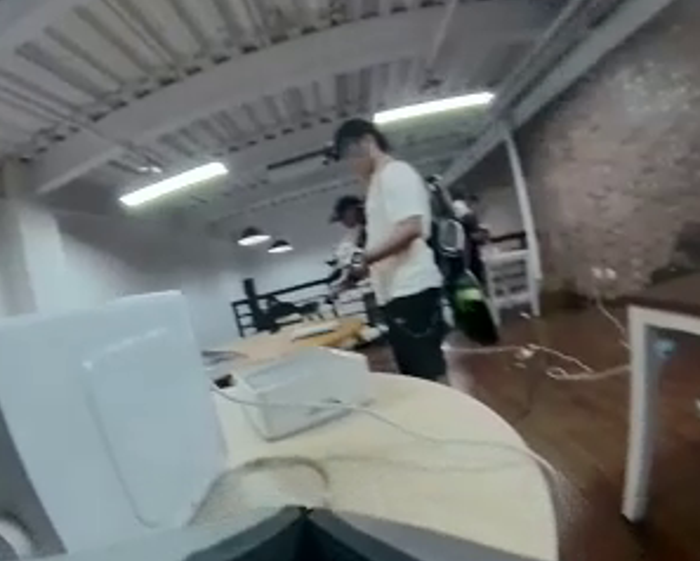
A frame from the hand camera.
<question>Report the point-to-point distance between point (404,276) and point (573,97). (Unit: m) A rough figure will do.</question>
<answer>The distance is about 3.2 metres.</answer>
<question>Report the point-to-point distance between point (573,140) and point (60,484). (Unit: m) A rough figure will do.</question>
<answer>The distance is about 4.3 metres.</answer>
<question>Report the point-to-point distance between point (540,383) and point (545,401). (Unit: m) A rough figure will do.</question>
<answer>The distance is about 0.3 metres.</answer>
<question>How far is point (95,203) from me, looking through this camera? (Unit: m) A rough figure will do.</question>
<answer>Estimated at 3.6 metres.</answer>
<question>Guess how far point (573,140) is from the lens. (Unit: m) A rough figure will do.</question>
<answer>Close to 3.3 metres.</answer>
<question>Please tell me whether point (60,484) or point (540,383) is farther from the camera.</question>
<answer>My answer is point (540,383).</answer>
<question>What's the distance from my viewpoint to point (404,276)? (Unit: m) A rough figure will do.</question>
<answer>That's 1.5 metres.</answer>
